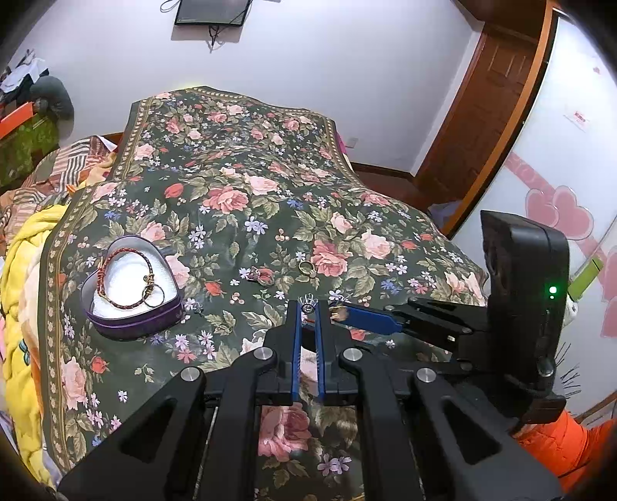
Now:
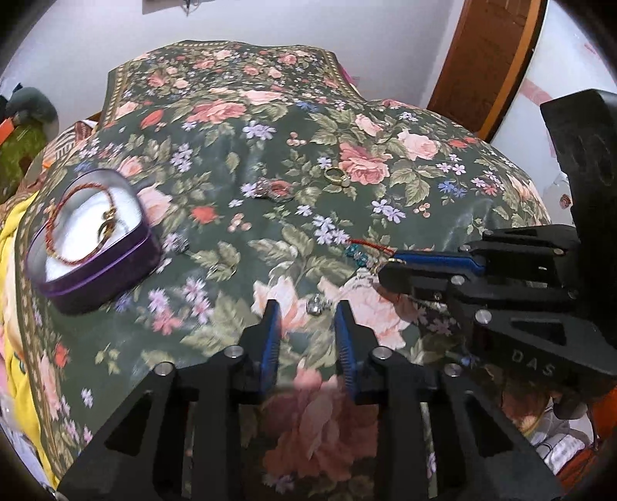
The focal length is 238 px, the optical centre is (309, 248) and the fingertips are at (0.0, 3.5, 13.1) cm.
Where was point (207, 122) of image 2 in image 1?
[218, 210]
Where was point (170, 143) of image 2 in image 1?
[188, 221]
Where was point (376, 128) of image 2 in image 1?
[347, 226]
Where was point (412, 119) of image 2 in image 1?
[377, 219]
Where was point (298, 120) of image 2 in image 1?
[286, 217]
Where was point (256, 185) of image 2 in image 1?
[249, 271]
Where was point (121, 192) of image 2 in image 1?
[157, 264]
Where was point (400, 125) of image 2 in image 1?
[366, 225]
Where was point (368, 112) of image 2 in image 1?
[344, 208]
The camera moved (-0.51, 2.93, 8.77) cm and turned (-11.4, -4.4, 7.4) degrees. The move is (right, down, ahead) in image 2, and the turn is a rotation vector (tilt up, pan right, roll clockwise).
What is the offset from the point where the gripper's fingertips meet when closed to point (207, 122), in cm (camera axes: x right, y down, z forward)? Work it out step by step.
Same point in image 1: (218, 210)
Lens distortion: too large to triangulate
Depth ≈ 18.5 cm
Right of the camera ≈ -9.6 cm
Down from the camera ≈ -11.8 cm
Offset = (right, down, depth) − fingertips = (-9.6, -11.8, 18.5) − (0.0, 3.5, 13.1) = (-9.6, -15.3, 5.4) cm
Would closing now pinch that exact spot? no
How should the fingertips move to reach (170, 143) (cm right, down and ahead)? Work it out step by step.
Same point in image 1: (188, 221)
Lens distortion: too large to triangulate
Depth ≈ 17.7 cm
Right of the camera ≈ -13.0 cm
Down from the camera ≈ -9.8 cm
Offset = (right, down, depth) − fingertips = (-13.0, -9.8, 17.7) − (0.0, 3.5, 13.1) = (-13.0, -13.3, 4.6) cm
Would closing now pinch that exact spot? no
